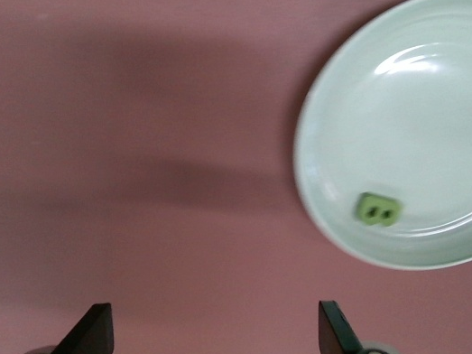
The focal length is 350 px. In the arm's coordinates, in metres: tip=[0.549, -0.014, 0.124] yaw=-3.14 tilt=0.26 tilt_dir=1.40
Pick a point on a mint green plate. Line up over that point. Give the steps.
Mint green plate: pixel (452, 70)
Going straight down, the gripper lands at: (230, 198)
Offset right in the image ~ 0.153 m
Offset up in the image ~ 0.098 m
Image right, in the arm's axes = (cos(yaw), sin(yaw)) = (cos(-3.14), sin(-3.14)) = (-1.000, -0.002)
Image up, in the arm's axes = (-sin(yaw), cos(yaw)) = (0.002, -1.000)
Move = offset right * image right + offset up * image up = 0.153 * (-1.000, -0.002) + 0.098 * (0.002, -1.000) = (-0.153, -0.098) m
Target = tip + move = (0.549, -0.014) + (-0.153, -0.098) = (0.396, -0.112) m
Distance to move = sqrt((-0.153)**2 + (-0.098)**2) = 0.182 m
Lined up already (within 0.02 m)? 0.182 >= 0.02, so no
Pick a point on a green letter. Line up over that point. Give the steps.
Green letter: pixel (378, 210)
Going straight down, the gripper lands at: (230, 198)
Offset right in the image ~ 0.115 m
Offset up in the image ~ -0.005 m
Image right, in the arm's axes = (cos(yaw), sin(yaw)) = (cos(-3.14), sin(-3.14)) = (-1.000, -0.002)
Image up, in the arm's axes = (-sin(yaw), cos(yaw)) = (0.002, -1.000)
Move = offset right * image right + offset up * image up = 0.115 * (-1.000, -0.002) + (-0.005) * (0.002, -1.000) = (-0.115, 0.005) m
Target = tip + move = (0.549, -0.014) + (-0.115, 0.005) = (0.434, -0.009) m
Distance to move = sqrt((-0.115)**2 + 0.005**2) = 0.115 m
Lined up already (within 0.02 m)? 0.115 >= 0.02, so no
